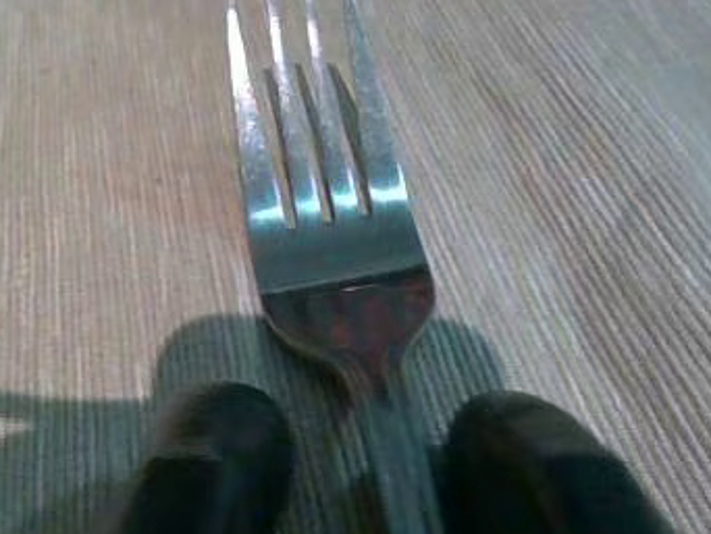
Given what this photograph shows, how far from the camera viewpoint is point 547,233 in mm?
139

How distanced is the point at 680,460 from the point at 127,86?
0.407 feet

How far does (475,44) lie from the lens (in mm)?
175

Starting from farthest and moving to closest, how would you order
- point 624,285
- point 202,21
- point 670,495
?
point 202,21
point 624,285
point 670,495

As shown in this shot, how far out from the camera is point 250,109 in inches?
6.21

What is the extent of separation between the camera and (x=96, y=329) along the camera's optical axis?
13.0 centimetres

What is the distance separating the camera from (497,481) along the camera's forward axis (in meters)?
0.085

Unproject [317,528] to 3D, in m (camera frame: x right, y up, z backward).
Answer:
(-0.005, -0.033, -0.104)

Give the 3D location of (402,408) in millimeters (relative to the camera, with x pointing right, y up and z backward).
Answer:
(6, -19, -112)

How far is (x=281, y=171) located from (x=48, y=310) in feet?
0.150

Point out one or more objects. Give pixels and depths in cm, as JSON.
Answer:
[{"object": "silver fork", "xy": [321, 198], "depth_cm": 14.3}]

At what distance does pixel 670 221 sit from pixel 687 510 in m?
0.051

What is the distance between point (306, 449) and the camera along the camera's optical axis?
0.114 metres

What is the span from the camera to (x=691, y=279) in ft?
0.432

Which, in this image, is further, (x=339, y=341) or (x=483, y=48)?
(x=483, y=48)

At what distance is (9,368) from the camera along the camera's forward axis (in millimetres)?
126

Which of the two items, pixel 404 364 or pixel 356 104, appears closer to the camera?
pixel 404 364

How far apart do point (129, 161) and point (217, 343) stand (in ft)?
0.156
